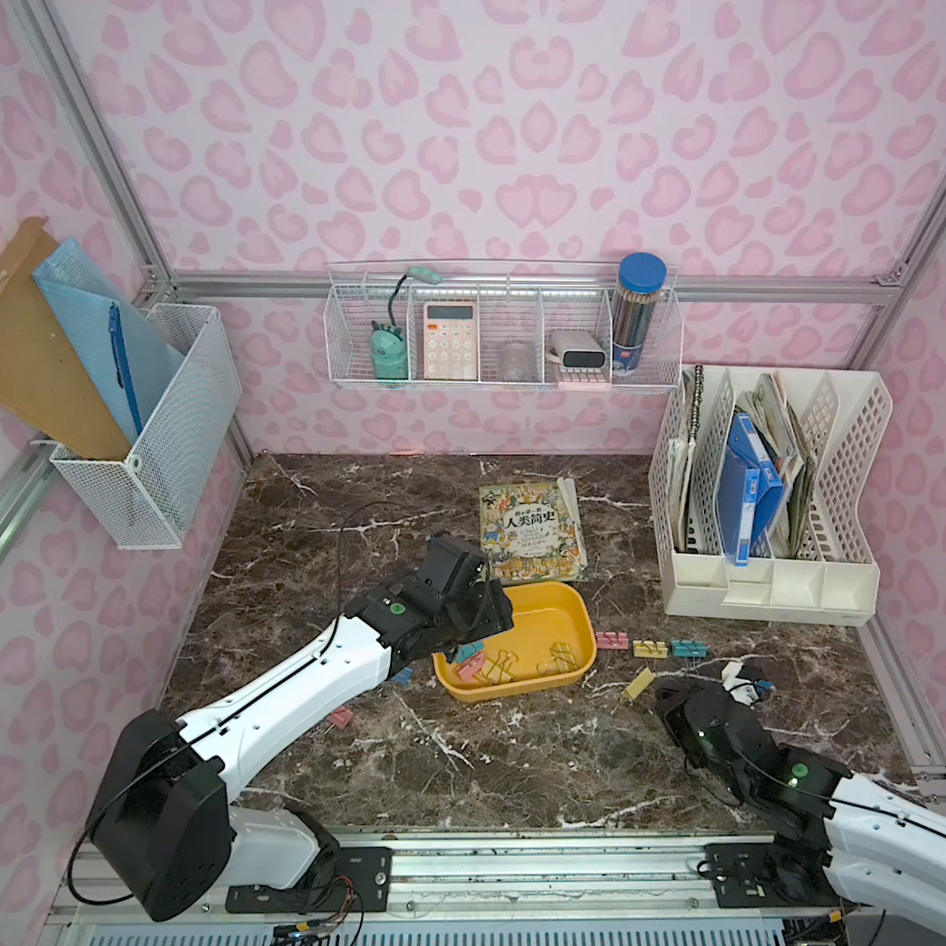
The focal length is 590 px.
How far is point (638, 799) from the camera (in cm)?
81.1
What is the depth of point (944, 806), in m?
0.821
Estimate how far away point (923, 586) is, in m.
0.965
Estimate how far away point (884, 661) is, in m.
0.959
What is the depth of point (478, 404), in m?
1.180
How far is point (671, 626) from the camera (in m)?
0.982
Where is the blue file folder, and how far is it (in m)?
(750, 486), 0.882 m
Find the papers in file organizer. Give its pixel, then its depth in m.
(772, 410), 0.939 m
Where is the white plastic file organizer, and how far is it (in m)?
(762, 474), 0.879 m
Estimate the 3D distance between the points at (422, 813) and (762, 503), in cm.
66.5
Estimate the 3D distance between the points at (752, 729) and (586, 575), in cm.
43.2
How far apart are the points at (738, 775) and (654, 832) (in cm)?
22.9
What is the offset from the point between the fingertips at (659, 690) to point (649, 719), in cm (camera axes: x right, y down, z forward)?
-0.9, 5.0, 2.4
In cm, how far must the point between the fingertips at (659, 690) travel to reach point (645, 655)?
8.2
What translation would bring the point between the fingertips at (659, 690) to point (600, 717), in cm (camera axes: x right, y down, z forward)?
-8.1, 4.9, 2.9
